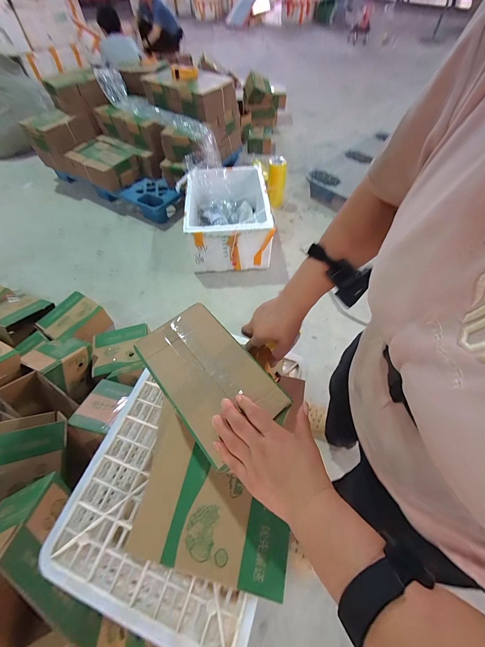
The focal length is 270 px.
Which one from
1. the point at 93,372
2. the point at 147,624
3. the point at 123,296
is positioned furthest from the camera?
the point at 123,296

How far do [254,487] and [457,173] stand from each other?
348 mm

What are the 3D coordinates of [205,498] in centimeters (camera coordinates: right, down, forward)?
(-6.7, 30.9, 51.0)

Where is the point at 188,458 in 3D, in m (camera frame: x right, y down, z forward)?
(-0.105, 0.259, 0.548)

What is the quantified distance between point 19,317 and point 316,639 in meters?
1.598

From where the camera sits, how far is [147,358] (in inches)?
16.93

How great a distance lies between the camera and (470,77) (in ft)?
0.547

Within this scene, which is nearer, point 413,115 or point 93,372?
point 413,115

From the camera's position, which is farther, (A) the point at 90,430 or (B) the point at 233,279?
(B) the point at 233,279

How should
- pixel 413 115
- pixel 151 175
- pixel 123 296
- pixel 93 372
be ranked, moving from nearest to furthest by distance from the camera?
1. pixel 413 115
2. pixel 93 372
3. pixel 123 296
4. pixel 151 175

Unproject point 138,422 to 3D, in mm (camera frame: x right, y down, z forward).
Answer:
(-226, 209, 606)

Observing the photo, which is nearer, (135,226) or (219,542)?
(219,542)

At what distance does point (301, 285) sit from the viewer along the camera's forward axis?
41.2cm

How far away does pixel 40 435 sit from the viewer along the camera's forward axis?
2.377 ft

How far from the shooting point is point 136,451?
1.887 feet

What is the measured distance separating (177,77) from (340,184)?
159.1 centimetres

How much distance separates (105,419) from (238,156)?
2.571 meters

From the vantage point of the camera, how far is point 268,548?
0.472m

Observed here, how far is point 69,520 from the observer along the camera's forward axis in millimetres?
523

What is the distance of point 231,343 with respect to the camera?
44.3cm

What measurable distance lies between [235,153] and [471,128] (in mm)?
2713

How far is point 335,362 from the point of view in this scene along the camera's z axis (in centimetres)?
129.3

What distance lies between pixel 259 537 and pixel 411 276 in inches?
19.38
